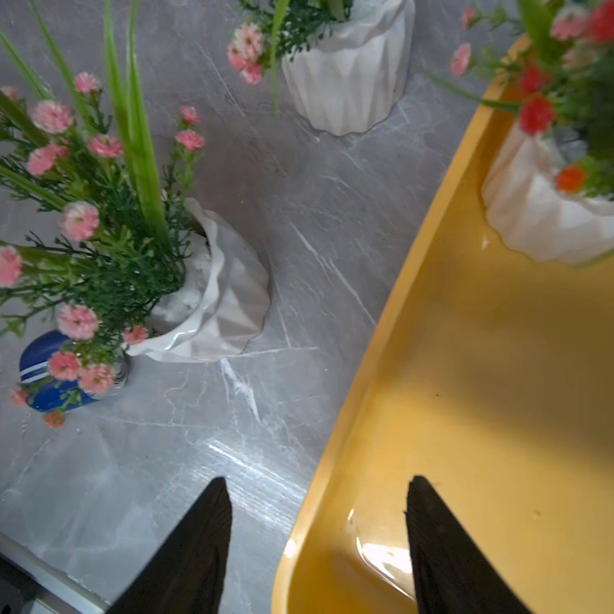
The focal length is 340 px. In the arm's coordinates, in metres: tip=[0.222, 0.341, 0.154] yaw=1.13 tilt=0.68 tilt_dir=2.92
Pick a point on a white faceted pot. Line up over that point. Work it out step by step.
White faceted pot: at (347, 78)
Where the gripper would land: (346, 442)
Offset right in the image: about 0.001 m
Offset up in the image: about 0.204 m
Image right, in the arm's axes = (cos(yaw), sin(yaw)) = (cos(1.13), sin(1.13)) = (0.427, 0.904)
Image up, in the arm's axes = (-sin(yaw), cos(yaw)) = (-0.904, 0.427)
Move = offset right * image right + offset up * image up = 0.001 * (0.427, 0.904) + 0.204 * (-0.904, 0.427) = (-0.184, 0.088) m
New position = tip + move = (0.222, 0.341) + (-0.184, 0.088) = (0.038, 0.429) m
Length of the move = sqrt((-0.184)^2 + 0.088^2) = 0.204 m
Lined up before moving (within 0.02 m)? 0.204 >= 0.02, so no
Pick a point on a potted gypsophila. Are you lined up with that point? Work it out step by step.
Potted gypsophila: at (146, 259)
Where the gripper would land: (346, 442)
Offset right in the image: about -0.085 m
Offset up in the image: about 0.076 m
Image right, in the arm's axes = (cos(yaw), sin(yaw)) = (cos(1.13), sin(1.13)) = (0.427, 0.904)
Image up, in the arm's axes = (-sin(yaw), cos(yaw)) = (-0.904, 0.427)
Move = offset right * image right + offset up * image up = -0.085 * (0.427, 0.904) + 0.076 * (-0.904, 0.427) = (-0.105, -0.044) m
New position = tip + move = (0.222, 0.341) + (-0.105, -0.044) = (0.117, 0.297) m
Length of the move = sqrt((-0.105)^2 + (-0.044)^2) = 0.114 m
Lined up (within 0.02 m)? 0.114 >= 0.02, so no
